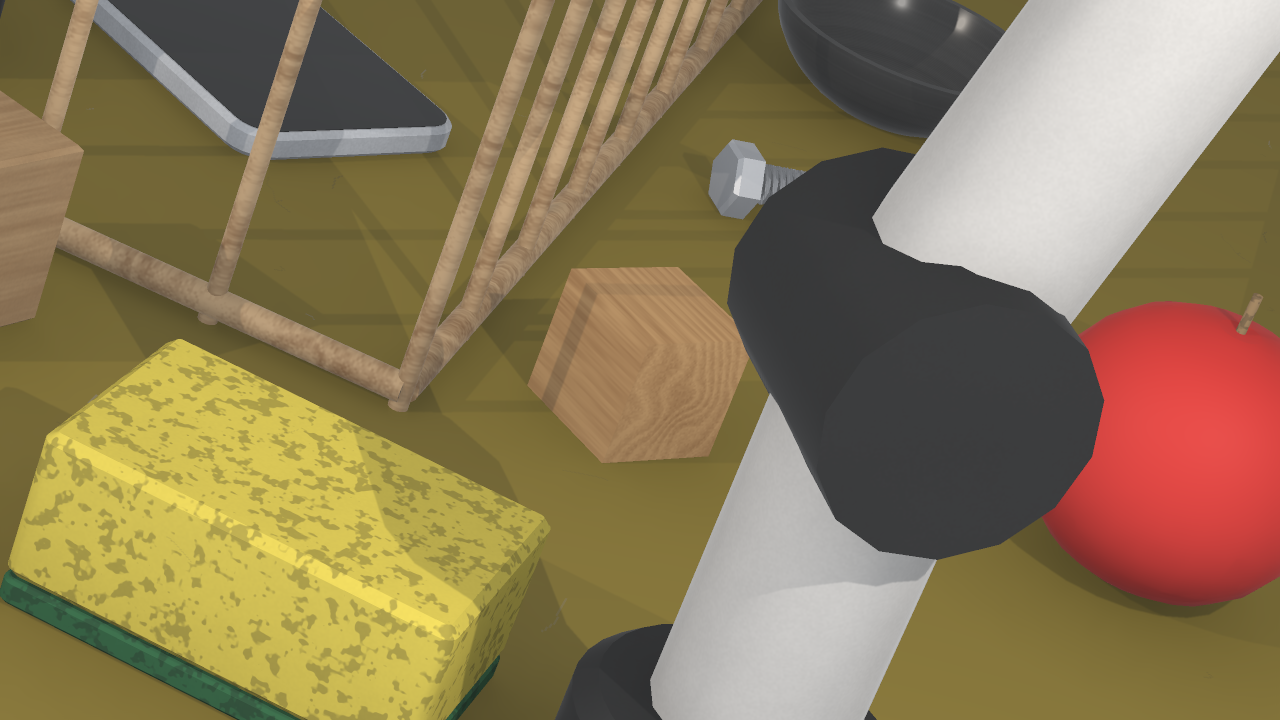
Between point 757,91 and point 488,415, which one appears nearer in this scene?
point 488,415

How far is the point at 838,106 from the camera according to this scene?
39.71 inches

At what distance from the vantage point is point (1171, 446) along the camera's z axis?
0.752 m

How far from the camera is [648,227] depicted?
884mm

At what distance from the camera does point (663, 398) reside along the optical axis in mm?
758

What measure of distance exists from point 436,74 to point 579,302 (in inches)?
7.14

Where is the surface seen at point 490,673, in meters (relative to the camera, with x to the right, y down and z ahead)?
(-0.030, 0.064, 0.657)

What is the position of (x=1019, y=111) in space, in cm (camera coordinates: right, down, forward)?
(6.4, -4.2, 54.7)

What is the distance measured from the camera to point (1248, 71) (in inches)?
21.45

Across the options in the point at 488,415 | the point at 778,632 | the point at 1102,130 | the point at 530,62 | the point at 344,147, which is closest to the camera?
the point at 1102,130

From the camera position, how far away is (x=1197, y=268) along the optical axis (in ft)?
3.272

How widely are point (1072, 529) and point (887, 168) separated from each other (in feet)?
0.694

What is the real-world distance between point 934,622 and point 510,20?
305 mm

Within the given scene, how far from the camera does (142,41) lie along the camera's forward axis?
0.859m

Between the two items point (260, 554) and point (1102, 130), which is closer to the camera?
point (1102, 130)

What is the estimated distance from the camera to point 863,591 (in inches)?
22.85

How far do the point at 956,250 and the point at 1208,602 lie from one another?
0.251 meters
